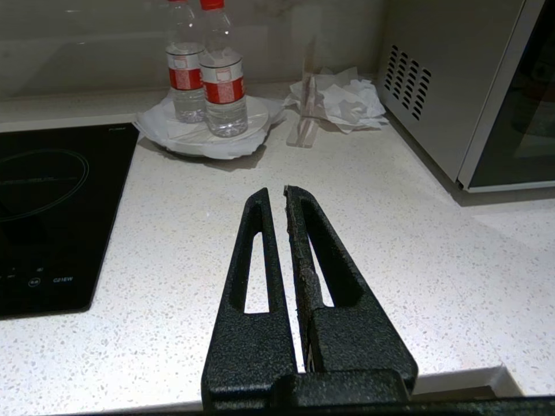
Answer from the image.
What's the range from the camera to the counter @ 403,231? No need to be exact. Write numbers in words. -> forty-eight centimetres
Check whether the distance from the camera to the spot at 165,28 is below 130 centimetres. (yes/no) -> yes
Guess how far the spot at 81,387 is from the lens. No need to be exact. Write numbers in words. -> thirty-two centimetres
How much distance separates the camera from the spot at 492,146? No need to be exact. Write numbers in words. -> forty-seven centimetres
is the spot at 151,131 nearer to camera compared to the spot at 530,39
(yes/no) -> no
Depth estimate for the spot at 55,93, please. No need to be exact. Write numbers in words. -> seventy centimetres
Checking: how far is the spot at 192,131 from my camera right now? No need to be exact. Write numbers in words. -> sixty-one centimetres
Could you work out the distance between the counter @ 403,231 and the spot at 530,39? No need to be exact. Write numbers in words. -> twenty-four centimetres
